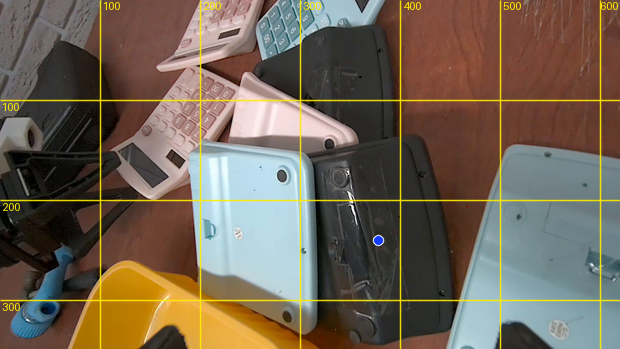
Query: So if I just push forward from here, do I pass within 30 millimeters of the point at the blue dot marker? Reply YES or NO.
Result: NO
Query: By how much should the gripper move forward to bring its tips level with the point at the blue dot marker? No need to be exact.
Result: about 94 millimeters
